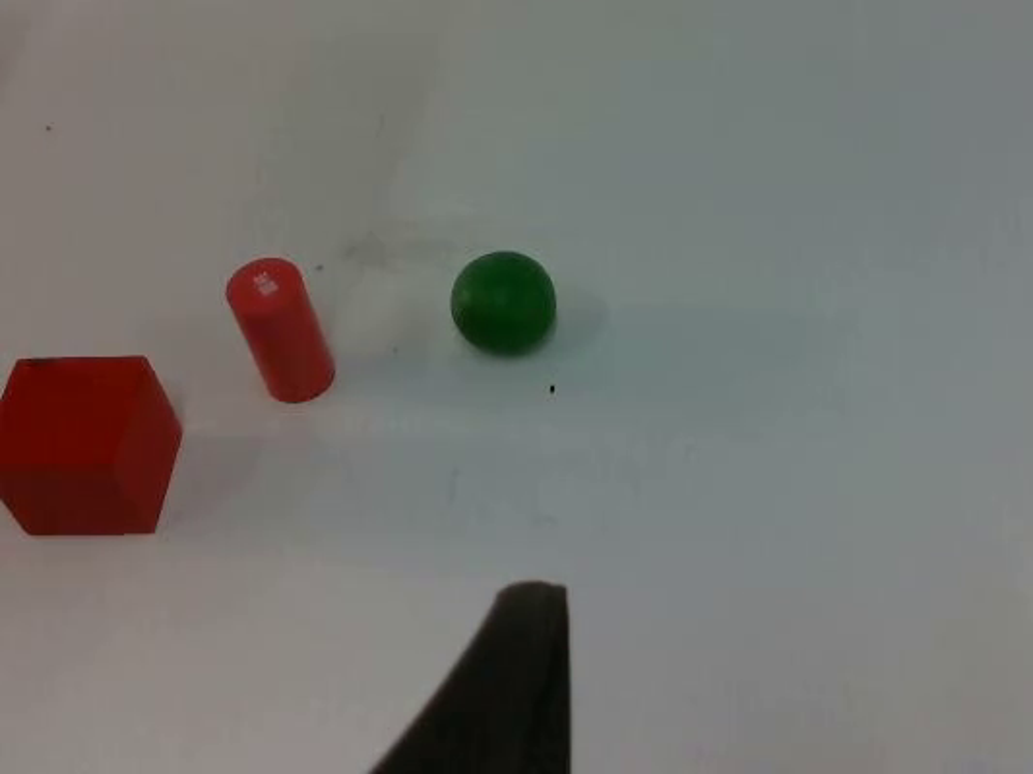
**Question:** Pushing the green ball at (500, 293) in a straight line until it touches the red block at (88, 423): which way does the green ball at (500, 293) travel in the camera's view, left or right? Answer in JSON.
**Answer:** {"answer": "left"}

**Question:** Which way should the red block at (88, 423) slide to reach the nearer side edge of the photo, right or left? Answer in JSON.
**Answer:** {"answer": "left"}

